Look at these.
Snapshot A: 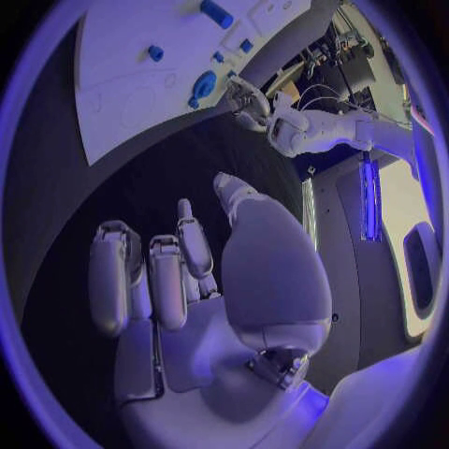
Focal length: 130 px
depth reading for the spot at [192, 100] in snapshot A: 0.232 meters
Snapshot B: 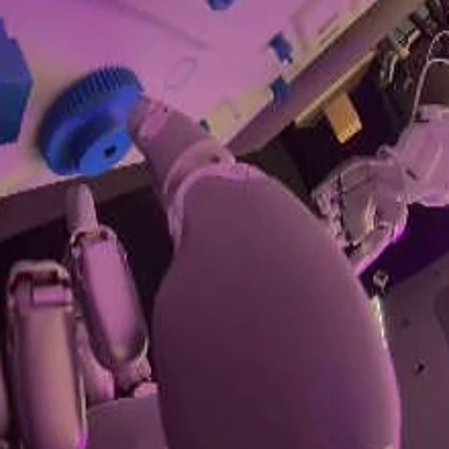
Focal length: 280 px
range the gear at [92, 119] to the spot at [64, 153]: 0.019 meters
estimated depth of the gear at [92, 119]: 0.108 meters
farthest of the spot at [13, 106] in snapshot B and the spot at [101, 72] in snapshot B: the spot at [101, 72] in snapshot B
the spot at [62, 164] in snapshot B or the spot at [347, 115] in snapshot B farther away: the spot at [347, 115] in snapshot B
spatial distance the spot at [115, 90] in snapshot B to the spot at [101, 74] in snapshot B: 0.009 meters
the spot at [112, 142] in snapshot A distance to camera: 0.148 meters
